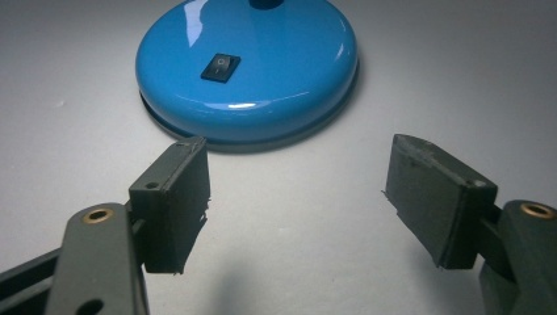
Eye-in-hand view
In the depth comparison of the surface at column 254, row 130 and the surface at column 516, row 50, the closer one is the surface at column 254, row 130.
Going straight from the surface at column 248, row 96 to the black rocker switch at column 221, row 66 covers 0.026 m.
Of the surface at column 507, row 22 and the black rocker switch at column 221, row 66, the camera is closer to the black rocker switch at column 221, row 66.
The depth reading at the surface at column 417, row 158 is 0.082 m.
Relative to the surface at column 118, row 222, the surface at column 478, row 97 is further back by 0.109 m.
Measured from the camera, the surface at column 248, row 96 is 0.146 m away.
